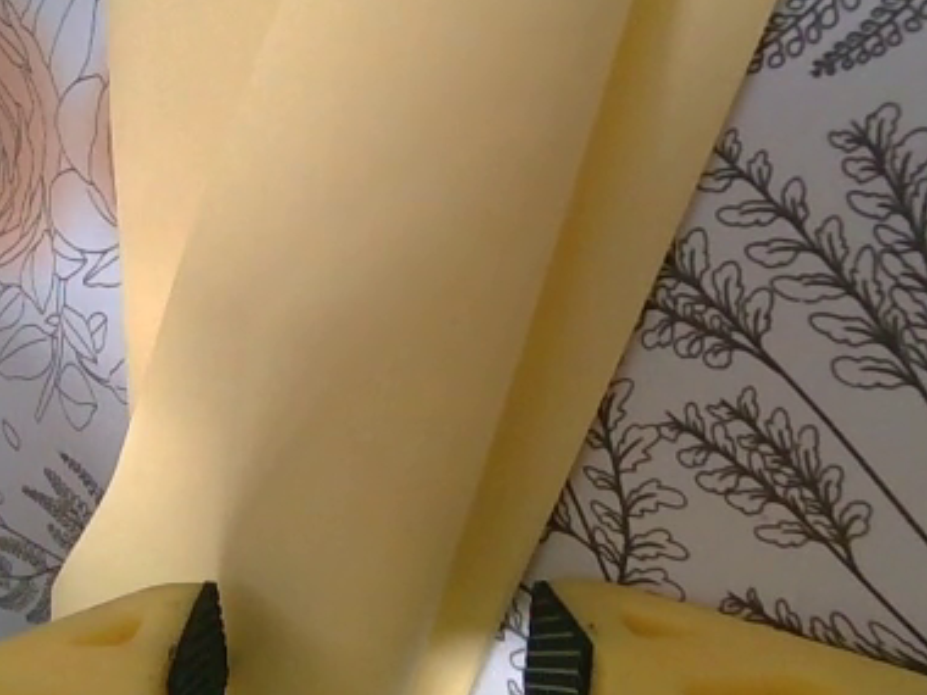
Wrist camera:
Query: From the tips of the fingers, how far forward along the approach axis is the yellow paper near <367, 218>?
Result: around 1.1cm
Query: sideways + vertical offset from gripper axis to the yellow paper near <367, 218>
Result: left by 0.1cm, then up by 3.9cm
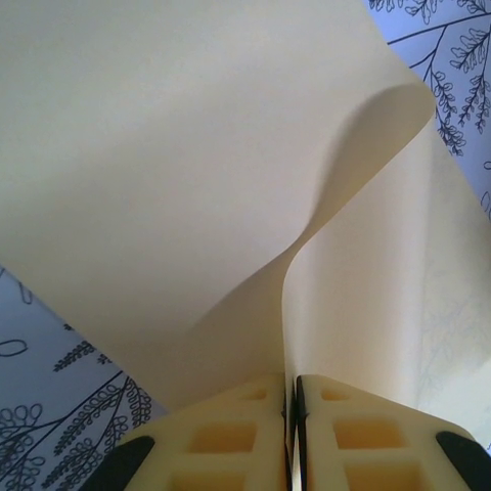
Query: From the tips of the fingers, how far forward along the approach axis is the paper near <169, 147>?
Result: around 1.3cm
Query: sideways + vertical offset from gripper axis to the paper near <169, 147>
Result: left by 2.6cm, then up by 5.4cm
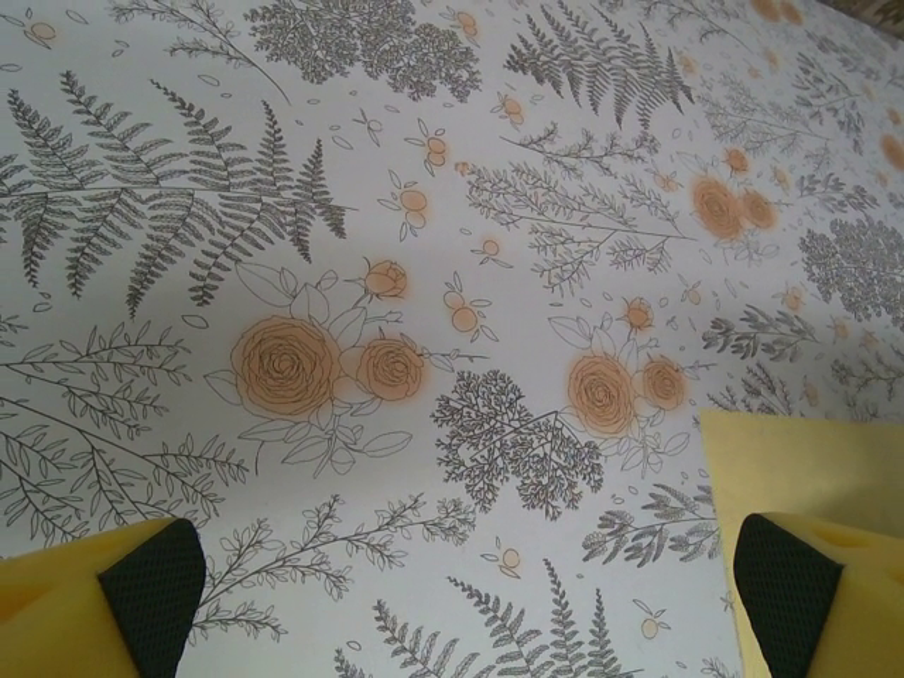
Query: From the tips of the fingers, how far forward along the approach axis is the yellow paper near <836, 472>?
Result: around 18.6cm
